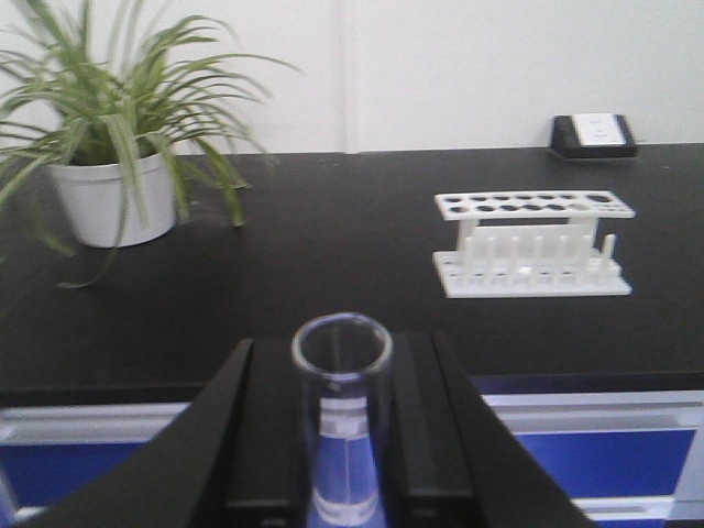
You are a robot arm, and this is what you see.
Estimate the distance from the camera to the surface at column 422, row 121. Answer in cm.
116.7 cm

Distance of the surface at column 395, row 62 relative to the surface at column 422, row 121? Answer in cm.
13.9 cm

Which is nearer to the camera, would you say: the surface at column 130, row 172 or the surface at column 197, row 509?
the surface at column 197, row 509

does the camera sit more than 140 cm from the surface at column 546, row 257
no

